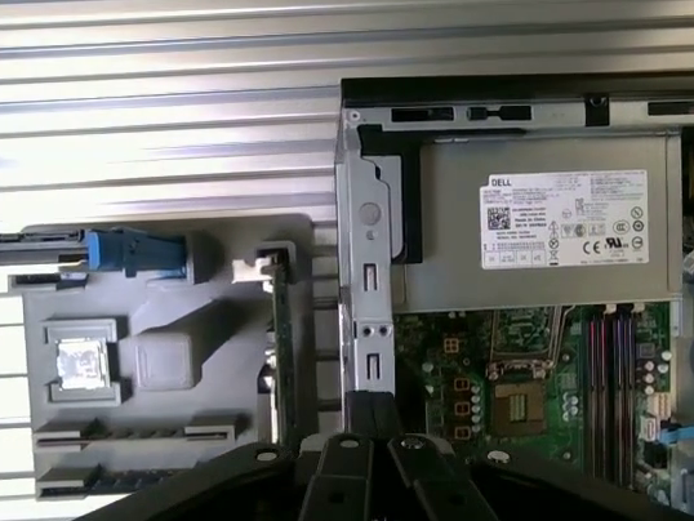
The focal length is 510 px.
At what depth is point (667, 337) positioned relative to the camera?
387 millimetres

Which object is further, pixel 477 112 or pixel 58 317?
pixel 58 317

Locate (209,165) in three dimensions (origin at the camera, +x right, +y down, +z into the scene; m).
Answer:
(-0.103, -0.071, 0.379)

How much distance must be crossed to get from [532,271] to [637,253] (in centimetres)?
5.0

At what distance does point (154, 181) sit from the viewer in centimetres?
37.8

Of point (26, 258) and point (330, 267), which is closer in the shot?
point (26, 258)

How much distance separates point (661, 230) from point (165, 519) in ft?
0.780

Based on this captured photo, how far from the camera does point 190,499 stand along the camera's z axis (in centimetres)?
9.3

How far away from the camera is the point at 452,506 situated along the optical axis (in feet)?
0.293

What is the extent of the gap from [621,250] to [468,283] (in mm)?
72

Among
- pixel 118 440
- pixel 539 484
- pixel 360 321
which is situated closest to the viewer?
pixel 539 484

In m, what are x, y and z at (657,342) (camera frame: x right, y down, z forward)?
(0.233, 0.062, 0.385)

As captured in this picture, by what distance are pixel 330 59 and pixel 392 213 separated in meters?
0.211

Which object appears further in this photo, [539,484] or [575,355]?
[575,355]

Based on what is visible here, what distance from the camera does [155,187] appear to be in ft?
1.241

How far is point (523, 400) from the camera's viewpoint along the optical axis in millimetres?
381

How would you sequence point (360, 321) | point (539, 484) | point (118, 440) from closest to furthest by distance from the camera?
point (539, 484), point (360, 321), point (118, 440)

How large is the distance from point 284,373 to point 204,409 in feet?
0.315

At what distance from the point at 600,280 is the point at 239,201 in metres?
0.250

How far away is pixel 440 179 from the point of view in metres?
0.230

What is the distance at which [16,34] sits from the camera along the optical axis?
0.372 m

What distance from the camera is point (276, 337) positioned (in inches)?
11.96

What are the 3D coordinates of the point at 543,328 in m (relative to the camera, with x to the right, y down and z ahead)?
(0.145, 0.050, 0.377)
